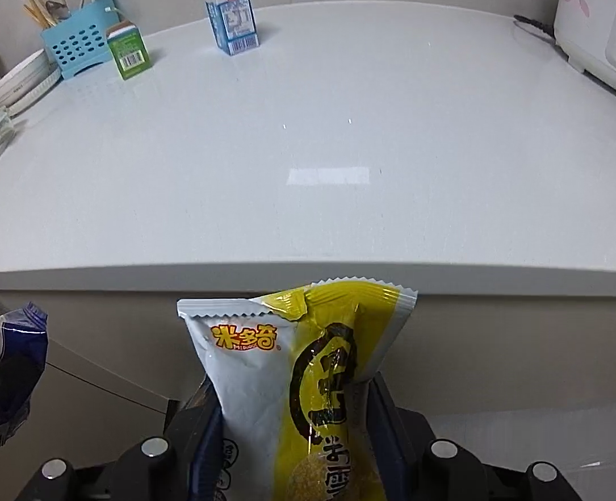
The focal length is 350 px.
Of the surface at (114,297) and the surface at (435,30), the one farther from the camera is the surface at (435,30).
The z-distance from the camera to the surface at (114,160) is 29.9 cm.
The distance separating the surface at (114,297) and the surface at (435,30) is roughly 53.0 cm.
For the surface at (482,190) versus the surface at (67,194), the deeper object is the surface at (67,194).
The surface at (21,454) sits 36.6 cm from the camera.
In camera coordinates, the surface at (352,409) has a depth of 9.8 cm.
